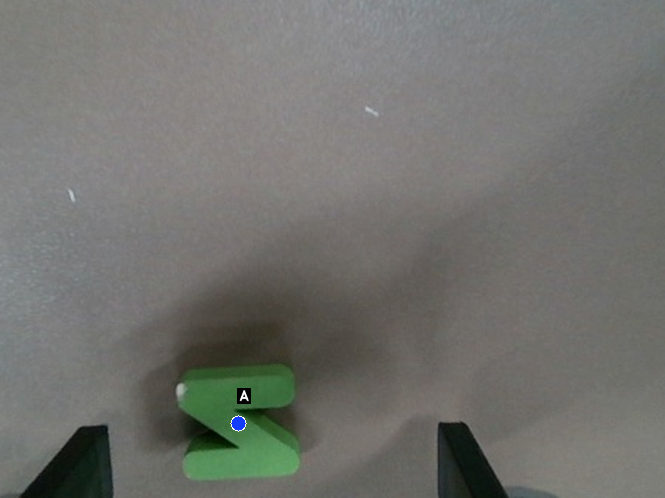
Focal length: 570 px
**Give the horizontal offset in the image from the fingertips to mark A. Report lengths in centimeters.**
It's 0.9 cm to the left.

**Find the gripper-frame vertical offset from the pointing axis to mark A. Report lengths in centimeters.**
Nudge it 1.0 cm up.

